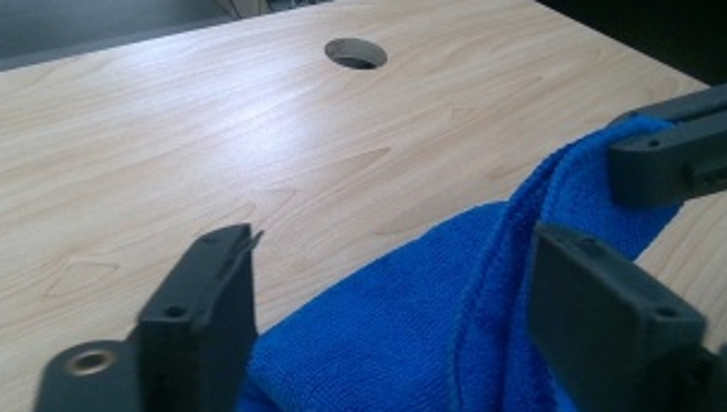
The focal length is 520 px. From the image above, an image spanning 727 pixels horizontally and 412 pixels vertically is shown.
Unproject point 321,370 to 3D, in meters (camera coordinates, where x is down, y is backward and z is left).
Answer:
(0.057, -0.175, 0.015)

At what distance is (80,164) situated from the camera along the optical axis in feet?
0.883

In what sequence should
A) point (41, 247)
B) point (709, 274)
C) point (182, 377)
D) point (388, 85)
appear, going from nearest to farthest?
point (182, 377) < point (41, 247) < point (709, 274) < point (388, 85)

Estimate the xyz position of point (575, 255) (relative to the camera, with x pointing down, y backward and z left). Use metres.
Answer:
(0.008, -0.085, -0.034)

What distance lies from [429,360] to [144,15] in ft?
5.603

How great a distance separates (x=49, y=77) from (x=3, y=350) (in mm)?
201

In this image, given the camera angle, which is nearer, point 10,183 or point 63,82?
point 10,183

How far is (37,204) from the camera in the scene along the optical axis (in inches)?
9.61

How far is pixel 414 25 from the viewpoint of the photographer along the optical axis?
1.515 feet

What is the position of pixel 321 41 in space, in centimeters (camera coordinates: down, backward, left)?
(-12.9, -41.2, 3.3)

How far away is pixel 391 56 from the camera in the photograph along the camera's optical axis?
0.413 metres

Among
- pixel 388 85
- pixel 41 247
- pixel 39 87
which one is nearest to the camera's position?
pixel 41 247

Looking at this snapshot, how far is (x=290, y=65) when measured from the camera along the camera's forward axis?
0.378 meters

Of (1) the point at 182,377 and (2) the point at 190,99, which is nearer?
(1) the point at 182,377

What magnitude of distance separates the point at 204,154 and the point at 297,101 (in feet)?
0.268

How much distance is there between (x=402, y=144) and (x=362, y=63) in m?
0.101

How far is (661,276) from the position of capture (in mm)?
281

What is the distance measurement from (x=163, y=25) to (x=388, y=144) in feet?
4.903

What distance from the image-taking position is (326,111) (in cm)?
34.3

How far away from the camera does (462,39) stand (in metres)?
0.455

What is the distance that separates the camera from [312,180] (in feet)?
0.953

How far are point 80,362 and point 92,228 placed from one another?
0.198 metres

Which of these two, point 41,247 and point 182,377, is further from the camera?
point 41,247
